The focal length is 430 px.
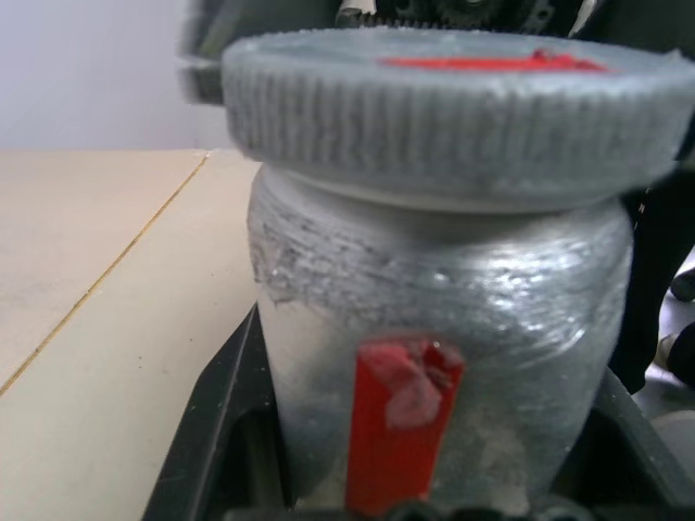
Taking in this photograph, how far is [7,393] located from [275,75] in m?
0.291

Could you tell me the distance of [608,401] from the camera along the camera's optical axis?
61 millimetres

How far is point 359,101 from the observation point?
0.050m

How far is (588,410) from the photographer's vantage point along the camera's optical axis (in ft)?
0.198

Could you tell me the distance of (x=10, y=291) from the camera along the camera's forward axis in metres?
0.331

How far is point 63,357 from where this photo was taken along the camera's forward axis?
0.892 ft

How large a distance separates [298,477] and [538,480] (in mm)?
35

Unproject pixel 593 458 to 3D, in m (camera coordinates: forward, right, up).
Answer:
(0.061, 0.035, -0.028)

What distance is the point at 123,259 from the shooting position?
369mm

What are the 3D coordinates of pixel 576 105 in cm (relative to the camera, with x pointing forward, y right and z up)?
(4.8, 2.6, 1.8)

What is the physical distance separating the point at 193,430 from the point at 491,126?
0.053m

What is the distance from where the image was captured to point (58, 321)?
301 millimetres

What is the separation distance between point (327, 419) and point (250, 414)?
0.011 meters

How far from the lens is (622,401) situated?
0.200 ft

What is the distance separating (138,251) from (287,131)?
37.1cm

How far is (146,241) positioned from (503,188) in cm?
40.0

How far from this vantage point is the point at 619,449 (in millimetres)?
57

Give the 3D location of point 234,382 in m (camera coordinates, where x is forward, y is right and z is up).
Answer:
(0.062, -0.017, -0.018)
